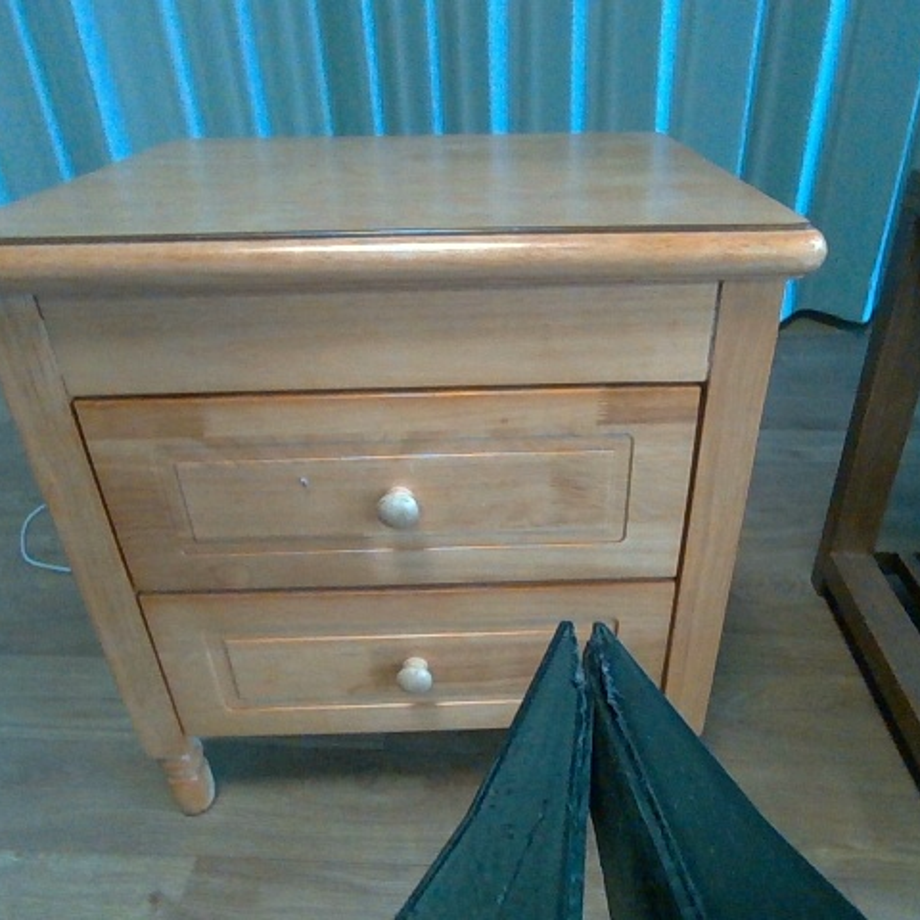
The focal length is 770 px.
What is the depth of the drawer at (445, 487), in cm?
48.0
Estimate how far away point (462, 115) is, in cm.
145.5
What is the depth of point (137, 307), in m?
0.41
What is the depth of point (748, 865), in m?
0.06
